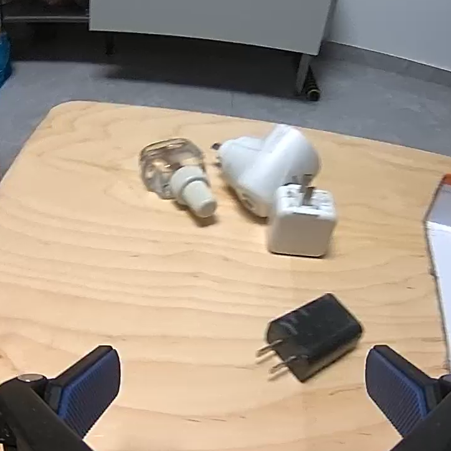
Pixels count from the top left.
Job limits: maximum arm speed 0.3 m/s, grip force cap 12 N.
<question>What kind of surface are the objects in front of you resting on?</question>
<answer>A light wooden tabletop</answer>
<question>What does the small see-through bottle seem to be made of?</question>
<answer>Clear glass or plastic</answer>
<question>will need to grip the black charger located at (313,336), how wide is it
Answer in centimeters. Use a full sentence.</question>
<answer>Measured across, the black charger located at (313,336) comes to 4.7 centimetres.</answer>
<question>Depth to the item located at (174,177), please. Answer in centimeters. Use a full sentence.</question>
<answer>The distance from the camera to the item located at (174,177) is 30.9 centimetres.</answer>
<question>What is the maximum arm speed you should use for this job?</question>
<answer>The maximum arm speed is 0.3 m/s.</answer>
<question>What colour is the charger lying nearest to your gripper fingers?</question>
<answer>Black</answer>
